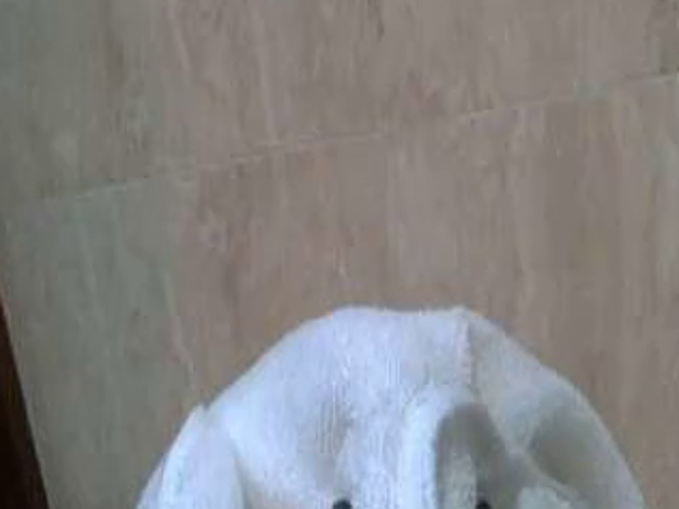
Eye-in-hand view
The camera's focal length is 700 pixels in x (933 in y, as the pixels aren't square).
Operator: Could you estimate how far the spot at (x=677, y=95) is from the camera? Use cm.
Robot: It's 41.3 cm away.
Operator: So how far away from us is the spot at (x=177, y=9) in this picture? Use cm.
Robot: Estimated at 41.2 cm.
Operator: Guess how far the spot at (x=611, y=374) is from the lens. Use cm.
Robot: Maybe 44.3 cm.
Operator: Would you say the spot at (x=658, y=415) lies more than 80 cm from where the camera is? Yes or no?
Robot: No
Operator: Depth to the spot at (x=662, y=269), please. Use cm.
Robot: It's about 43.1 cm away.
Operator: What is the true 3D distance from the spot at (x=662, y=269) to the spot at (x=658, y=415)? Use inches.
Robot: Around 3.0 in, point to point.
